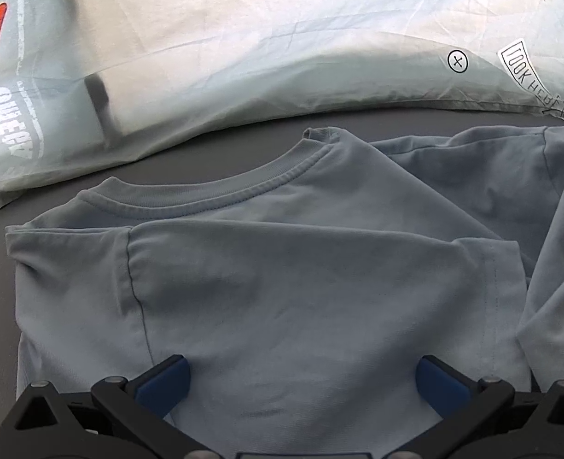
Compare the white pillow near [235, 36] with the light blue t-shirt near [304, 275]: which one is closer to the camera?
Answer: The light blue t-shirt.
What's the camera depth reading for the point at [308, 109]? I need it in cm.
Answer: About 30.6 centimeters.
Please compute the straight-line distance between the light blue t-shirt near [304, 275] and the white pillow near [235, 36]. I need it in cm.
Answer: About 20.3 centimeters.
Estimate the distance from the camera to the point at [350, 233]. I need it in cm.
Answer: About 17.3 centimeters.
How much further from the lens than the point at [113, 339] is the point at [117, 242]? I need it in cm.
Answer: About 2.5 centimeters.
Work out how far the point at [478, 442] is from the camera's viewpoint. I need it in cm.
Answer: About 5.3 centimeters.
